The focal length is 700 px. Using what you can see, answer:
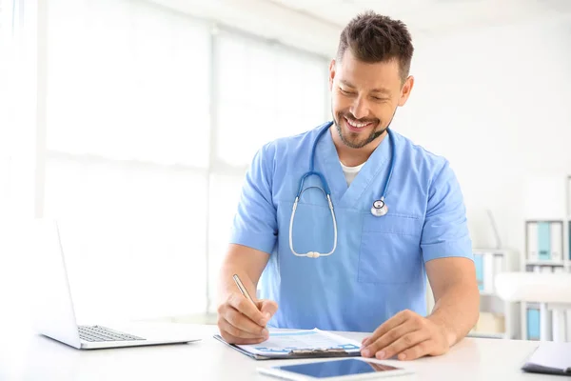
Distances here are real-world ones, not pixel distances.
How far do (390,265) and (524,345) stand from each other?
43 cm

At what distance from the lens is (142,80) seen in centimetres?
439

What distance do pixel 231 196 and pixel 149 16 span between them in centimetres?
141

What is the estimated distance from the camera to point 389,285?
1.76 metres

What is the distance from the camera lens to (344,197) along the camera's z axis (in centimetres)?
181

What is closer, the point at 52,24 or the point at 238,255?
the point at 238,255

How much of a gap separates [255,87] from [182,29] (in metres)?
0.79

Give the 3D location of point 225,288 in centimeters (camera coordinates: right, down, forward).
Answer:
(-14, 22, 161)

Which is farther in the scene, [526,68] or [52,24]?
[526,68]

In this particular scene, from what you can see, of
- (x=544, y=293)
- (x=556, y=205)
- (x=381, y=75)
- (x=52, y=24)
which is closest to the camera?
(x=381, y=75)

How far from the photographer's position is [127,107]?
4.31 m

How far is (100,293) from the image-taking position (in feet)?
13.6

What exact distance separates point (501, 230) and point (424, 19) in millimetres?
1795

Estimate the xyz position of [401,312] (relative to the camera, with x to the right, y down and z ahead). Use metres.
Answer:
(0.22, 0.23, 1.30)

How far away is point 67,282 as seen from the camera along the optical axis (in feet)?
4.00

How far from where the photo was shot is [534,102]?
5496 mm

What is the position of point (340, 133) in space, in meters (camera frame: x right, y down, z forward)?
(0.14, -0.14, 1.79)

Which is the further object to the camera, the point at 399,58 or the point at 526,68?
the point at 526,68

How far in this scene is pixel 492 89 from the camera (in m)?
5.70

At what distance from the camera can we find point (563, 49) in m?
5.41

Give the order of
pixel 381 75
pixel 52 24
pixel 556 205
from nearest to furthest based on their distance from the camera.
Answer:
pixel 381 75 → pixel 52 24 → pixel 556 205

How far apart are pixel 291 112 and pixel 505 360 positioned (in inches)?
177

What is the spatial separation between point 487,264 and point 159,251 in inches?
98.2
